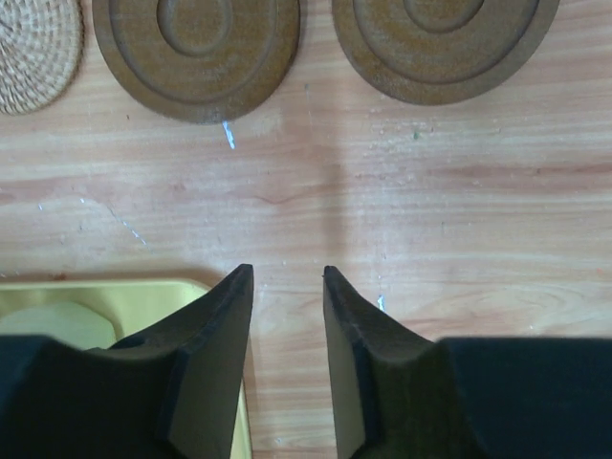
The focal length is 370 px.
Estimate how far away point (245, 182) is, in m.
0.221
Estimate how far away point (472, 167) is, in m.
0.208
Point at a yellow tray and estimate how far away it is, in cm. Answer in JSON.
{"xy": [132, 305], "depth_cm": 24.3}
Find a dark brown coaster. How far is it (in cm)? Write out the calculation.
Location: (426, 52)
Edge pixels: (344, 52), (534, 52)
Size in the image = 534 − 344 = 190 px
True size ≈ 9.4 cm
Distance = focal length × true size ÷ size in the image = 370 × 9.4 ÷ 190 = 18.3 cm
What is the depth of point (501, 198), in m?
0.210
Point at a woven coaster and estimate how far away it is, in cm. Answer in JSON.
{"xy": [41, 31], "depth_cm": 20.4}
